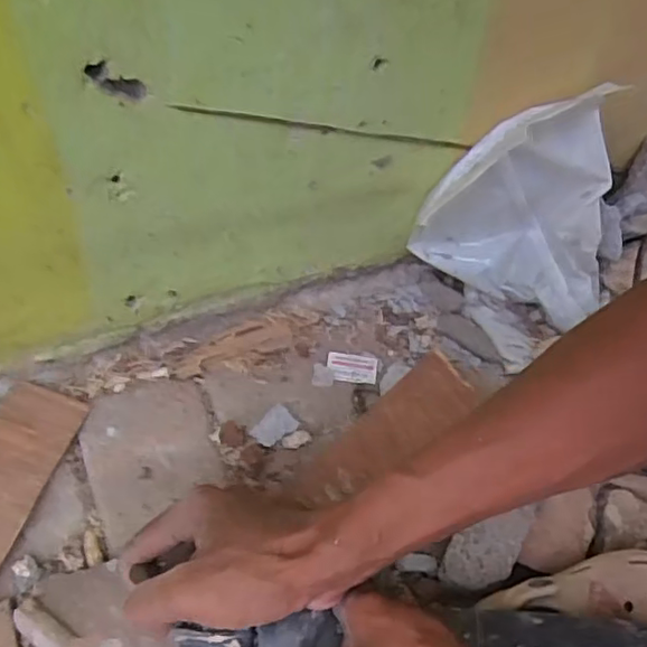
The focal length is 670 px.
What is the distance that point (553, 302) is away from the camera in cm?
59.0

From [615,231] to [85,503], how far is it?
49.5cm

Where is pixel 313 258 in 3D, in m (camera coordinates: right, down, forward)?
(-0.008, -0.054, 0.560)

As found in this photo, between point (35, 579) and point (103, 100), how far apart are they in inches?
11.96

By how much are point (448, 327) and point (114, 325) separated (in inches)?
11.33

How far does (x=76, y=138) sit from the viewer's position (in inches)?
15.61

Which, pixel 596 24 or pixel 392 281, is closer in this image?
pixel 596 24

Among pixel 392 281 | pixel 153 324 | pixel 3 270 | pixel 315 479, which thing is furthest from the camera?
pixel 392 281

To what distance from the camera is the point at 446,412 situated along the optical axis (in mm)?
521

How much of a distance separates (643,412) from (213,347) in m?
0.349

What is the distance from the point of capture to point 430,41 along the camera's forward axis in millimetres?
443

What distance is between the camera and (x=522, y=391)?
31.4 centimetres

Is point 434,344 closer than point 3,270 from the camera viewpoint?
No

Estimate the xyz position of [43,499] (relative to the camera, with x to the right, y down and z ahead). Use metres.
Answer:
(-0.200, 0.126, 0.478)

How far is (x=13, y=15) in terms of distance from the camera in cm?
33.4

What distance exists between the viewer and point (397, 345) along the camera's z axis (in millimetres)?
602

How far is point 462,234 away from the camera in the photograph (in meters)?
0.595

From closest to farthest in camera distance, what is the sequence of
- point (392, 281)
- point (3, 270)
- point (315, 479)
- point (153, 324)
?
point (3, 270), point (315, 479), point (153, 324), point (392, 281)

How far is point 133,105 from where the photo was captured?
396 millimetres

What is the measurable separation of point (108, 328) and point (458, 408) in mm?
282

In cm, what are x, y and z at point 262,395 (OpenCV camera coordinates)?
(-5.0, 5.9, 54.4)

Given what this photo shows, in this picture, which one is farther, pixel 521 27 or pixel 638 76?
pixel 638 76

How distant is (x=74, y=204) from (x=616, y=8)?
0.394 metres
